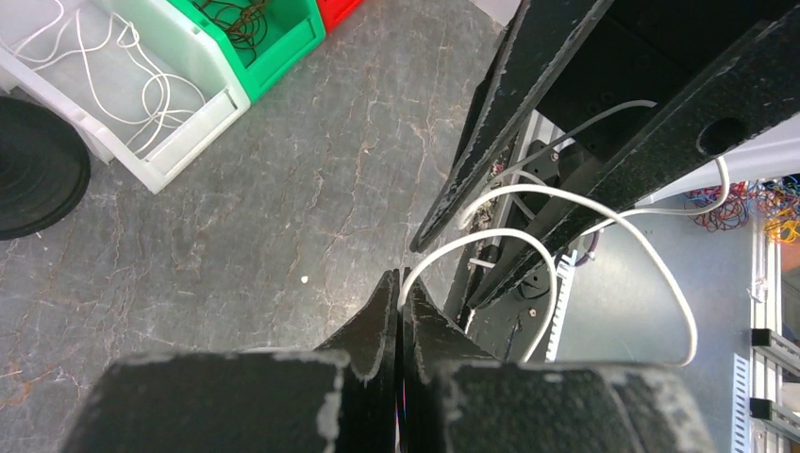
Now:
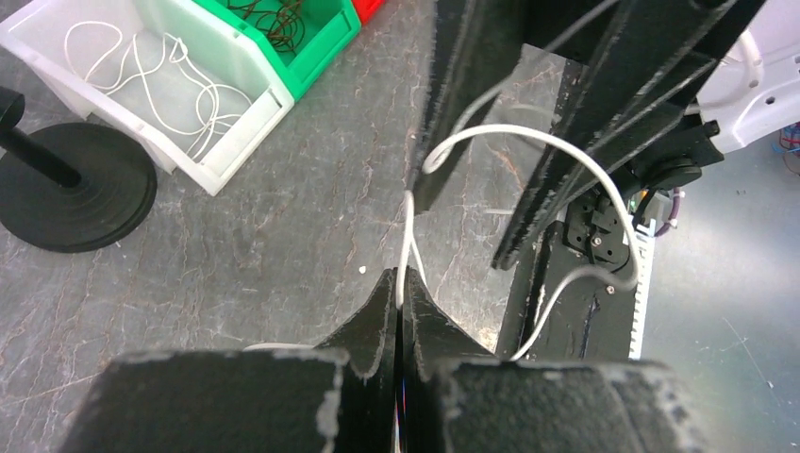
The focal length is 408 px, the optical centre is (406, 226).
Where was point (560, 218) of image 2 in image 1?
[496, 243]
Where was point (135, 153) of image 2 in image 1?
[67, 137]
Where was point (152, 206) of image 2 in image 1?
[83, 196]
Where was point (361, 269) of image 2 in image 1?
[303, 279]
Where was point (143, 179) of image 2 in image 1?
[75, 168]
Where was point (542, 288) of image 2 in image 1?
[473, 307]
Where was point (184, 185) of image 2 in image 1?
[121, 177]
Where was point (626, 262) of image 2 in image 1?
[549, 289]
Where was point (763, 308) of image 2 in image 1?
[655, 334]
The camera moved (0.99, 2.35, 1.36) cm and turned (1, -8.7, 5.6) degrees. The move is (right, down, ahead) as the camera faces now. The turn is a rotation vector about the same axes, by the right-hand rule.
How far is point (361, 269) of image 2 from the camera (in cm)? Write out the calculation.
Same point in image 1: (303, 279)
Lens distortion: small
Corrected for the turn = (303, 279) rotated by (-1, 8.7, -5.6) degrees = (372, 291)
Parallax in y = 291 - 269 = 22 px
Pixels from centre = 291 - 226 = 65 px
Depth = (focal length * move down - pixels from centre * move ahead) / parallax = (408 * 2.35 - 65 * 1.36) / 22 = (958.8 - 88.4) / 22 = 870.4 / 22 = 39.6 cm
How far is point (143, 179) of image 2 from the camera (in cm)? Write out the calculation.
Same point in image 1: (75, 168)
Lens distortion: small
Corrected for the turn = (75, 168) rotated by (-1, 8.7, -5.6) degrees = (164, 207)
Parallax in y = 207 - 179 = 28 px
Pixels from centre = 207 - 226 = -19 px
Depth = (focal length * move down - pixels from centre * move ahead) / parallax = (408 * 2.35 - (-19) * 1.36) / 28 = (958.8 - (-25.84)) / 28 = 984.64 / 28 = 35.2 cm
